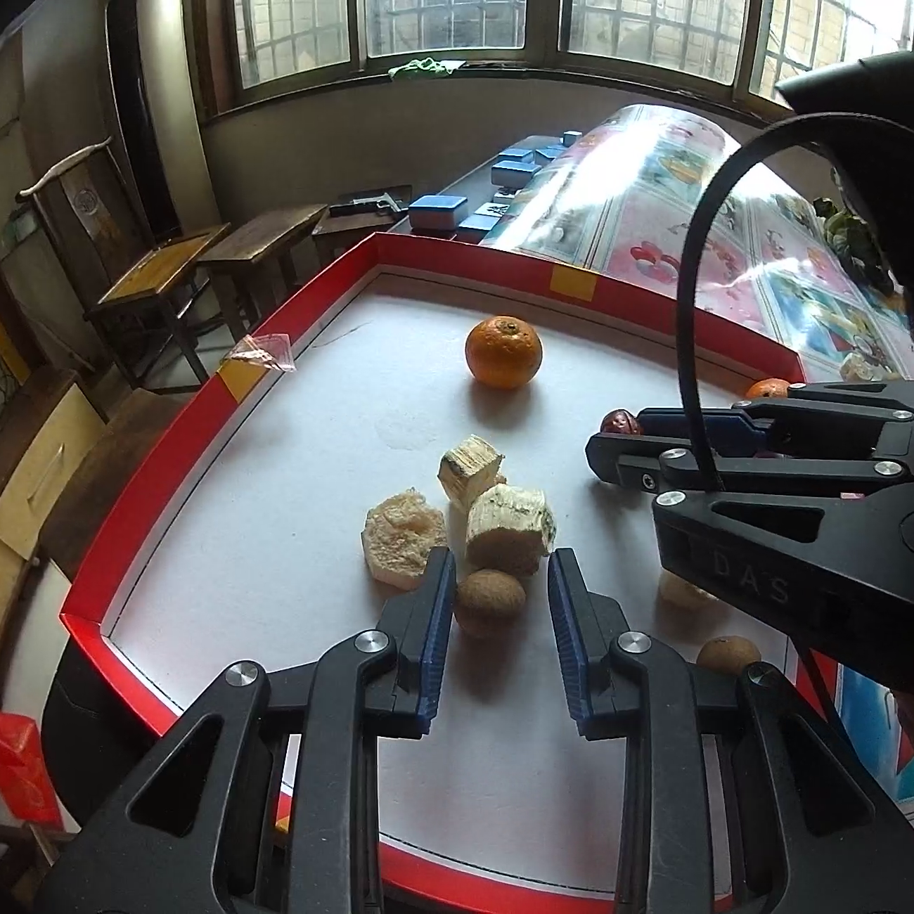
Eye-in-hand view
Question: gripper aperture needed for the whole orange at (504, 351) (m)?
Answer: Approx. 0.033m.

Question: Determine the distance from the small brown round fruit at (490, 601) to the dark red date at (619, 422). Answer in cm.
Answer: Approx. 9.0cm.

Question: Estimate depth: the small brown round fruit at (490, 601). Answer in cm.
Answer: Approx. 11.3cm.

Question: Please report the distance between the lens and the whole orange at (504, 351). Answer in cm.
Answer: Approx. 17.4cm.

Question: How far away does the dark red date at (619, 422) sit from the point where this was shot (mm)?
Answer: Approx. 166mm.

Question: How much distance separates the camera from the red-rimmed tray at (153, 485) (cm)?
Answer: Approx. 13.2cm.

